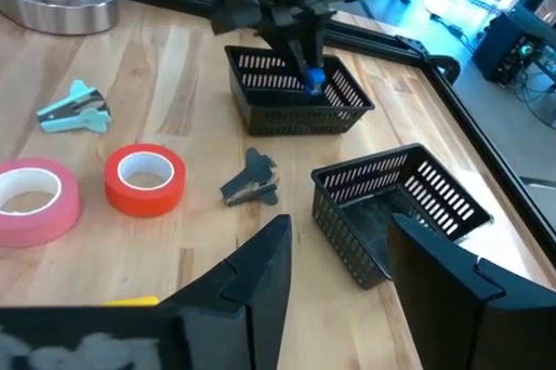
**Question:** If x increases rightward in the image, is the image x of the red tape roll located at column 136, row 158 minus the image x of the pink tape roll located at column 7, row 228 negative or positive?
1) positive 2) negative
**Answer:** 1) positive

**Question:** From the camera's view, which way should the gripper move to reach the pink tape roll located at column 7, row 228: right or left?
1) left 2) right
**Answer:** 1) left

**Question:** From the camera's perspective, if the gripper moves sideways to knock the teal staple remover aside, is the gripper side farthest from the teal staple remover its right or left?
1) left 2) right
**Answer:** 2) right

**Question:** Would it be wrong to say the red tape roll located at column 136, row 158 is in the left half of the picture?
1) no 2) yes
**Answer:** 1) no

